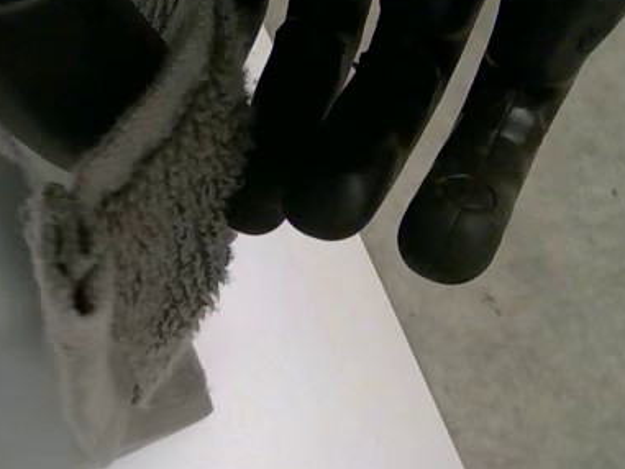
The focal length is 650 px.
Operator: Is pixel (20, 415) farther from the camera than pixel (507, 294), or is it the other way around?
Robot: pixel (507, 294)
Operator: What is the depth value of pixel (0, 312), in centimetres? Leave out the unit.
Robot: 33.3
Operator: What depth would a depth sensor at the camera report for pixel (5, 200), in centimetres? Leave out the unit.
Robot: 36.5
